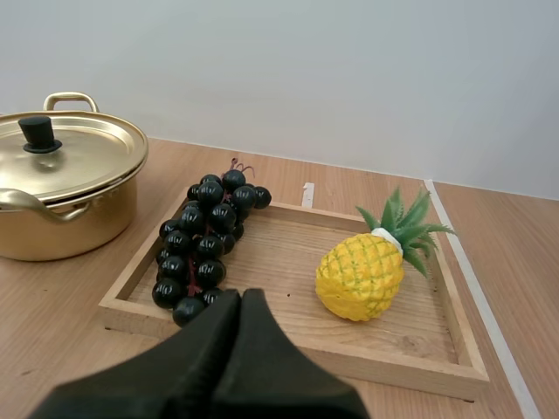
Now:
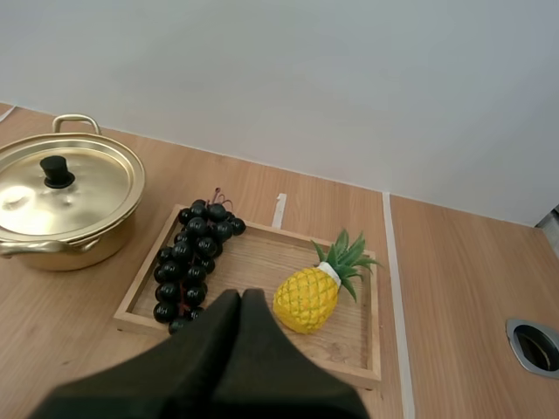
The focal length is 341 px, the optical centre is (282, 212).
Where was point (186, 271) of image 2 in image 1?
[197, 244]
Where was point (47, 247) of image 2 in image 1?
[12, 197]
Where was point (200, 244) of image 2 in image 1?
[215, 212]
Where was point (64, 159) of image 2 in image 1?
[49, 118]
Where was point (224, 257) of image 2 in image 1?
[246, 241]
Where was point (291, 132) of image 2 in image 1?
[314, 113]
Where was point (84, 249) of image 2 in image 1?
[65, 218]
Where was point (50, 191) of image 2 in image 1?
[28, 156]
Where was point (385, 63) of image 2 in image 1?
[417, 13]
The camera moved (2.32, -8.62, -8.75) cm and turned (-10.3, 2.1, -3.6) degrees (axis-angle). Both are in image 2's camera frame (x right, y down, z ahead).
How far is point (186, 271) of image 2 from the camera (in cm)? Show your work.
Same point in image 1: (197, 244)
Lens distortion: small
Corrected for the turn = (197, 244) rotated by (10.3, -2.1, 3.6) degrees = (184, 177)
Shift in y = 177 − 271 = -94 px
Pixels from centre = 177 − 212 = -35 px
Depth = (focal length × move down − pixels from centre × move ahead) ÷ shift = (341 × (-8.62) − (-35) × (-8.75)) ÷ (-94) = (-2939.42 − 306.25) ÷ (-94) = -3245.67 ÷ (-94) = 34.5 cm
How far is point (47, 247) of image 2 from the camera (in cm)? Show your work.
Same point in image 1: (12, 197)
Lens distortion: small
Corrected for the turn = (12, 197) rotated by (10.3, -2.1, 3.6) degrees = (-14, 114)
Shift in y = 114 − 247 = -133 px
Pixels from centre = 114 − 212 = -98 px
Depth = (focal length × move down − pixels from centre × move ahead) ÷ shift = (341 × (-8.62) − (-98) × (-8.75)) ÷ (-133) = (-2939.42 − 857.5) ÷ (-133) = -3796.92 ÷ (-133) = 28.5 cm
